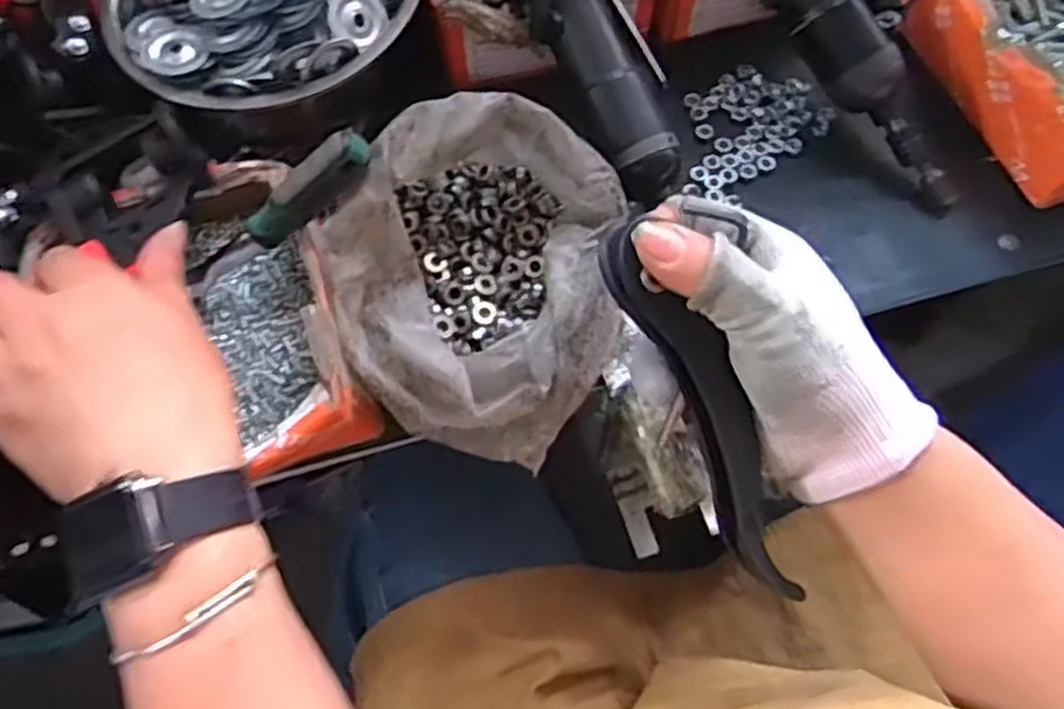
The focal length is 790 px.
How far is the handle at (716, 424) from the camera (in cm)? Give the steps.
Edge pixels: (704, 200), (763, 584)
Real size ≈ 15.0 cm
Apparent size = √((763 - 704)² + (584 - 200)²) = 389 px
Depth = focal length × real size / apparent size = 790 × 15.0 / 389 = 30.5 cm
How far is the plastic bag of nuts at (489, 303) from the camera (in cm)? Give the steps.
Edge pixels: (473, 92), (473, 457)
Real size ≈ 17.4 cm
Apparent size = 457 - 92 = 365 px
Depth = focal length × real size / apparent size = 790 × 17.4 / 365 = 37.7 cm
